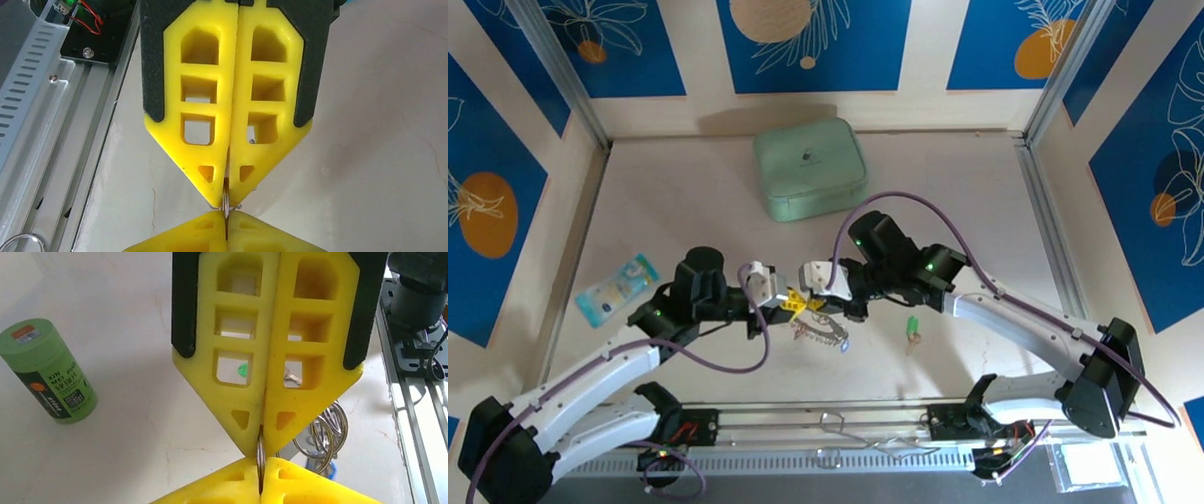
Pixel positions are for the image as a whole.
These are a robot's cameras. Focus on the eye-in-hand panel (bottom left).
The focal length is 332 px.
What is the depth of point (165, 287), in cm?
53.6
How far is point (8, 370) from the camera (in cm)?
41.6
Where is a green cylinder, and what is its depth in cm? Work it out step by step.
Pixel: (46, 370)
Opposite edges: (14, 325), (87, 415)
Apparent size = √((87 − 14)² + (415 − 325)²) = 116 px
Real size ≈ 11.4 cm
Depth = focal length × real size ÷ apparent size = 332 × 11.4 ÷ 116 = 32.6 cm
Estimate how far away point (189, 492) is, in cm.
7.3
